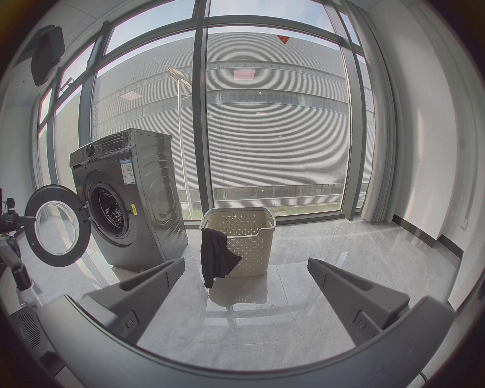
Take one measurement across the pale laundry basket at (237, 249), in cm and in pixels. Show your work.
Actual size ~ 42.0 cm
Edges: (237, 207), (238, 276)
Size in the image = sqrt((238 - 237)**2 + (276 - 207)**2) = 69 px
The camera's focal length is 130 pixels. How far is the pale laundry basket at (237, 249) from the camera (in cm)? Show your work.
Distance = focal length * actual size / size in the image = 130 * 42.0 / 69 = 79.1 cm
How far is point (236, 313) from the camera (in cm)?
48.9
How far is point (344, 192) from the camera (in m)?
1.244
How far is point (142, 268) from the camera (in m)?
0.626
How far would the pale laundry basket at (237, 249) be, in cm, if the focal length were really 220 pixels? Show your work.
Distance = focal length * actual size / size in the image = 220 * 42.0 / 69 = 133.9 cm
